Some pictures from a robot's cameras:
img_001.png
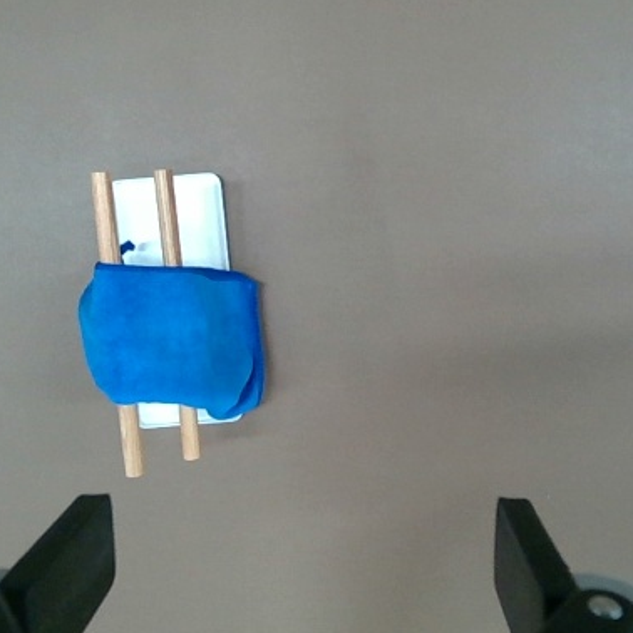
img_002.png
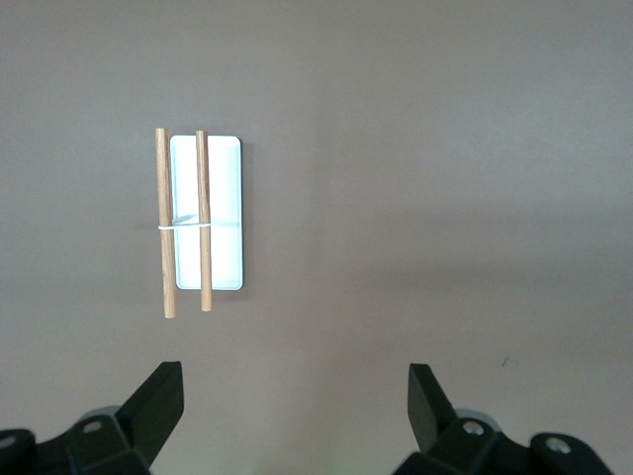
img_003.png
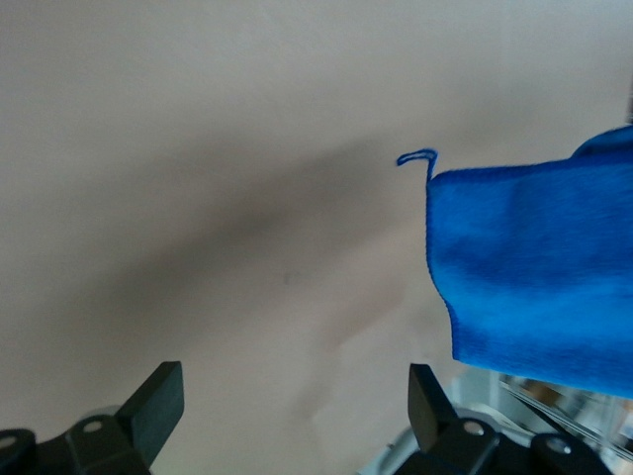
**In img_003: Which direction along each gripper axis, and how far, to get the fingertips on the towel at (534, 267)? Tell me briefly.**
Estimate: 15.0 cm right, 3.8 cm up and 8.8 cm forward.

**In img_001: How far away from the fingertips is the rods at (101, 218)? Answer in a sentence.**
It measures 38.9 cm.

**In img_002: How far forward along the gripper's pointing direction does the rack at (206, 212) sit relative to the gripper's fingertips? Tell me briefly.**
34.7 cm in the pointing direction.

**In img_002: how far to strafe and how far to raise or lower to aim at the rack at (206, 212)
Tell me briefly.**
14.0 cm left and 7.1 cm up, roughly.

